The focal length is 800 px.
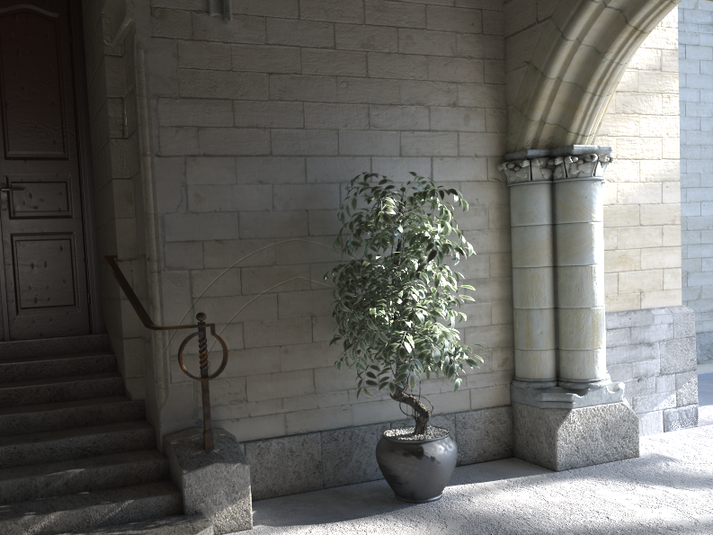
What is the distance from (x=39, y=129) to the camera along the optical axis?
15.3ft

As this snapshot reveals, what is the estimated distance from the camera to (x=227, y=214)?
153 inches

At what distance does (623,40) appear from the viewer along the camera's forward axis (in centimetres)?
401

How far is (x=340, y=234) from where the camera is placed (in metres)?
3.88

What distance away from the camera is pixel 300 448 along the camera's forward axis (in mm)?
4022

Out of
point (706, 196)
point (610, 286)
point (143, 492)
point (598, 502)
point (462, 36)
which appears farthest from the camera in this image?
point (706, 196)

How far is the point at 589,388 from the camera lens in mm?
4318

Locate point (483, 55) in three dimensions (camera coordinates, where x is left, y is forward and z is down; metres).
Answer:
(-0.70, 4.52, -1.17)

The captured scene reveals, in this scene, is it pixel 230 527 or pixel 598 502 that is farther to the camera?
pixel 598 502

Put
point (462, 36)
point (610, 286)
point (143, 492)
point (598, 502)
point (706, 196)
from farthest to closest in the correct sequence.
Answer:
point (706, 196)
point (610, 286)
point (462, 36)
point (598, 502)
point (143, 492)

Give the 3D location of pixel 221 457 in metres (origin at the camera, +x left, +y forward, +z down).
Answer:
(0.60, 3.49, 0.84)

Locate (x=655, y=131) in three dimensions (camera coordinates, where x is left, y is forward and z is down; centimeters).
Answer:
(-186, 505, -84)

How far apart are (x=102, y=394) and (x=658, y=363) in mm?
3361

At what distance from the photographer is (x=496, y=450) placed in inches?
178

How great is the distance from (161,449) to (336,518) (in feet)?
2.96

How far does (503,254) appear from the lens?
4571 mm

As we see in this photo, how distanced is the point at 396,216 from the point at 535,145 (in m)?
1.09

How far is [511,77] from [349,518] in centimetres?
255

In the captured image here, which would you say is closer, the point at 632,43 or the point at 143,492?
the point at 143,492

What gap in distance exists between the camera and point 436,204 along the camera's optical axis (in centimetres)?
406

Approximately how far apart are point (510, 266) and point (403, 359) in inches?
53.1

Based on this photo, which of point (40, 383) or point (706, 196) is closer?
point (40, 383)

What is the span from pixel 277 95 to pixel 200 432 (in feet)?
5.55
